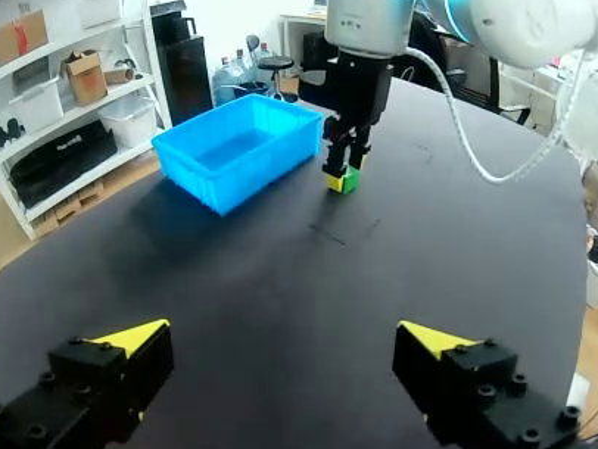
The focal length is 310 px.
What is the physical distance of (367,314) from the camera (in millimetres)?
298

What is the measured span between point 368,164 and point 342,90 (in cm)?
19.1

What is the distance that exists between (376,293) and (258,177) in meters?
0.23

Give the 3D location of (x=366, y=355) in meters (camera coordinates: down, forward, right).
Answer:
(0.121, 0.264, 0.063)

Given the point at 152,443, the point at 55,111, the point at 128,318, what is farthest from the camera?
the point at 55,111

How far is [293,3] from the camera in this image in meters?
2.45

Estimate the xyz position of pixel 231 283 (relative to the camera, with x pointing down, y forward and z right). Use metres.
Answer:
(0.064, 0.326, -0.072)

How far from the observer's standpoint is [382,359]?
0.26 metres

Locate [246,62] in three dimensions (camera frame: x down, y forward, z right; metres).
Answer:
(-1.263, 2.162, -0.397)

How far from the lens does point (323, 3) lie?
2.28 meters

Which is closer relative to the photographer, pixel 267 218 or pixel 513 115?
pixel 267 218

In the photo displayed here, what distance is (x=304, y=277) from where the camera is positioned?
1.093ft

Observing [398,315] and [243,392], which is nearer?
[243,392]

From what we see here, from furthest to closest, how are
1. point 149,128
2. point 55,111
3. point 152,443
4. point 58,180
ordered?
point 149,128, point 58,180, point 55,111, point 152,443

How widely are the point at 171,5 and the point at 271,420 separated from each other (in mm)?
2263

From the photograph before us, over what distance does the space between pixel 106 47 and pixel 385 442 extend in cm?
226.2

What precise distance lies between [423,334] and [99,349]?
10.1cm

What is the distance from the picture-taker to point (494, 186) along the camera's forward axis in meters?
0.46

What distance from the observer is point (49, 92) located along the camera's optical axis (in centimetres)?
102.8

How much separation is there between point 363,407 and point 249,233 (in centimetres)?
24.2

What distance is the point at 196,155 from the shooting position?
0.50m

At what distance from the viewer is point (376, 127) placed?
597 millimetres

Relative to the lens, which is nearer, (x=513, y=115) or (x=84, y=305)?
(x=84, y=305)
